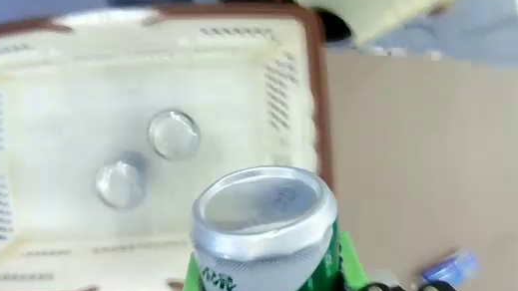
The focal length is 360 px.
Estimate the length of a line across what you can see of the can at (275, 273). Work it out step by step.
Physical size ≈ 4.6 cm
Edges: (201, 277), (339, 271)
Size in pixels = sqrt((339 - 201)^2 + (277 - 271)^2) = 138 px
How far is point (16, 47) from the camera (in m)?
0.282
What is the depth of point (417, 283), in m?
0.605
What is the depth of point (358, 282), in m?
0.113
